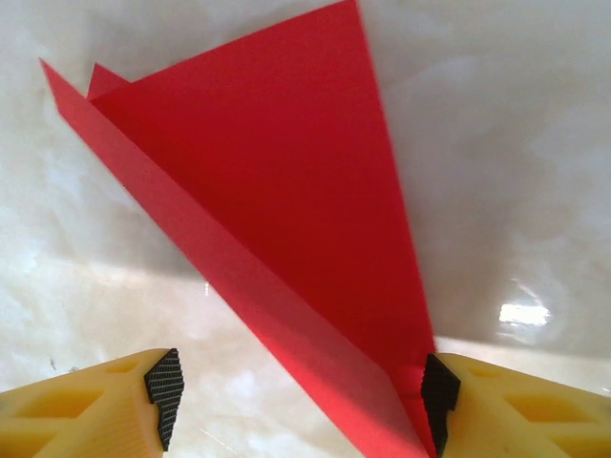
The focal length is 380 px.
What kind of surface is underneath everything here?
A shiny, pale marble-look surface
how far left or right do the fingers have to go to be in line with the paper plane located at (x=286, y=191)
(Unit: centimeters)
Left by 0.4 cm
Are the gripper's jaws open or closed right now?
The gripper is open, with a wide gap between its two jaws.
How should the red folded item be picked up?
Pinch it gently along a folded edge so it doesn't get crushed or creased.
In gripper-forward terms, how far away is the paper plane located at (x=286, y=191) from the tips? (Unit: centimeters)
2.4 cm
